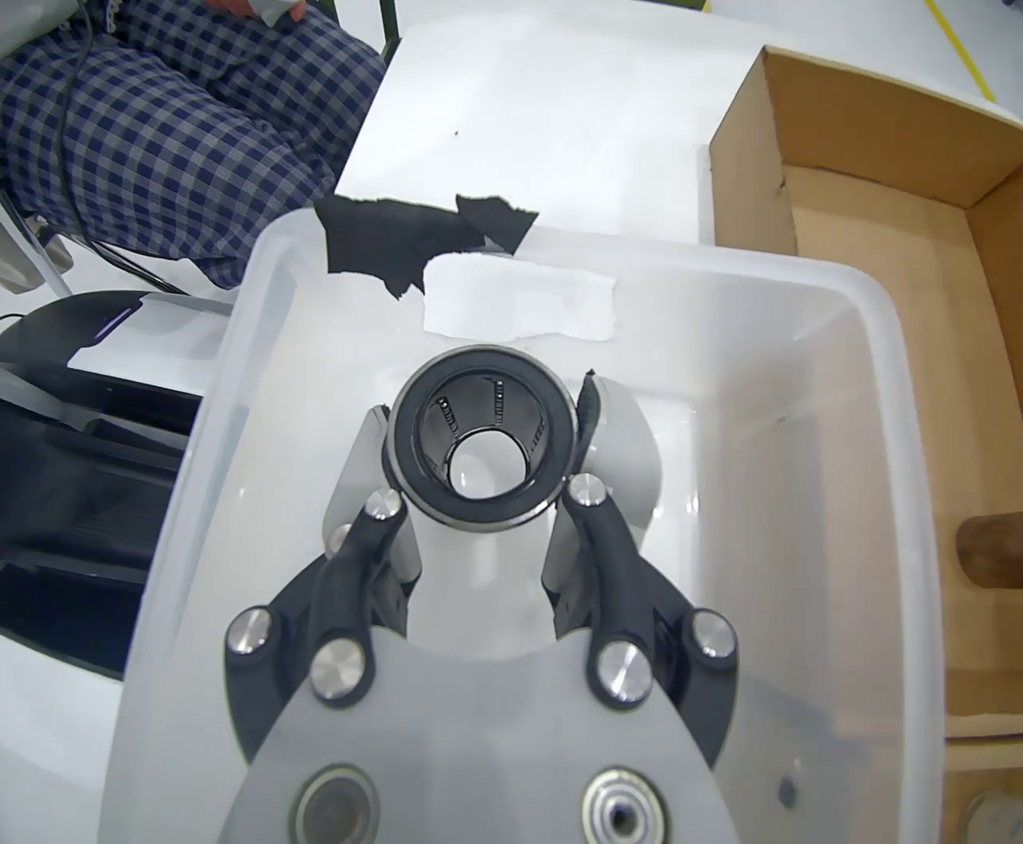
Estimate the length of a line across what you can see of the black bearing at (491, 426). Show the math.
Real size ~ 5.3 cm
Endpoints: (426, 515), (539, 362)
Size in the image = sqrt((539 - 426)**2 + (515 - 362)**2) = 190 px
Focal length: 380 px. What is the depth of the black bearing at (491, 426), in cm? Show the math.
Distance = focal length * real size / size in the image = 380 * 5.3 / 190 = 10.6 cm
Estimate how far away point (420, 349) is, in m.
0.186
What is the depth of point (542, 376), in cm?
11.1
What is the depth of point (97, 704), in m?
0.355
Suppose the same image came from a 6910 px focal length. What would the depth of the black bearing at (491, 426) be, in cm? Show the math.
Distance = focal length * real size / size in the image = 6910 * 5.3 / 190 = 192.8 cm
